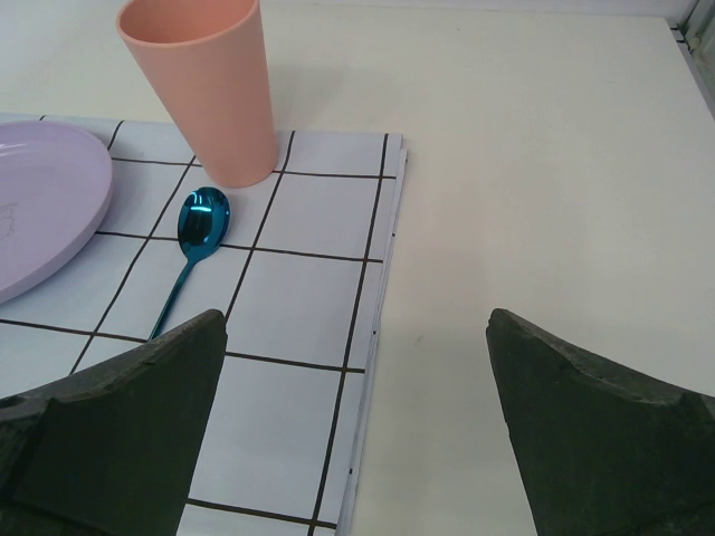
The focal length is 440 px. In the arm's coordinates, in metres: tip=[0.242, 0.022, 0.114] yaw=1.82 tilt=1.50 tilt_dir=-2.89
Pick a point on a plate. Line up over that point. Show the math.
Plate: pixel (56, 168)
Where the gripper would land: (370, 416)
Offset right in the image ≈ -0.267 m
Offset up in the image ≈ 0.213 m
Image right, in the arm's axes = (cos(yaw), sin(yaw)) = (cos(1.82), sin(1.82)) = (-0.247, 0.969)
Image up, in the arm's axes = (-sin(yaw), cos(yaw)) = (-0.969, -0.247)
Move = offset right × image right + offset up × image up = -0.267 × (-0.247, 0.969) + 0.213 × (-0.969, -0.247) = (-0.140, -0.311) m
New position = tip + move = (0.242, 0.022) + (-0.140, -0.311) = (0.102, -0.289) m
Distance to move = √((-0.140)² + (-0.311)²) = 0.341 m
Lined up already (within 0.02 m)? 0.341 ≥ 0.02, so no
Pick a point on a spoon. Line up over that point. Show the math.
Spoon: pixel (205, 214)
Where the gripper would land: (370, 416)
Offset right in the image ≈ -0.113 m
Offset up in the image ≈ 0.135 m
Image right, in the arm's axes = (cos(yaw), sin(yaw)) = (cos(1.82), sin(1.82)) = (-0.247, 0.969)
Image up, in the arm's axes = (-sin(yaw), cos(yaw)) = (-0.969, -0.247)
Move = offset right × image right + offset up × image up = -0.113 × (-0.247, 0.969) + 0.135 × (-0.969, -0.247) = (-0.103, -0.143) m
New position = tip + move = (0.242, 0.022) + (-0.103, -0.143) = (0.139, -0.121) m
Distance to move = √((-0.103)² + (-0.143)²) = 0.176 m
Lined up already (within 0.02 m)? 0.176 ≥ 0.02, so no
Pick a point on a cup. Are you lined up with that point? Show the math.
Cup: pixel (197, 49)
Where the gripper would land: (370, 416)
Offset right in the image ≈ -0.091 m
Offset up in the image ≈ 0.174 m
Image right, in the arm's axes = (cos(yaw), sin(yaw)) = (cos(1.82), sin(1.82)) = (-0.247, 0.969)
Image up, in the arm's axes = (-sin(yaw), cos(yaw)) = (-0.969, -0.247)
Move = offset right × image right + offset up × image up = -0.091 × (-0.247, 0.969) + 0.174 × (-0.969, -0.247) = (-0.146, -0.131) m
New position = tip + move = (0.242, 0.022) + (-0.146, -0.131) = (0.096, -0.109) m
Distance to move = √((-0.146)² + (-0.131)²) = 0.196 m
Lined up (within 0.02 m)? 0.196 ≥ 0.02, so no
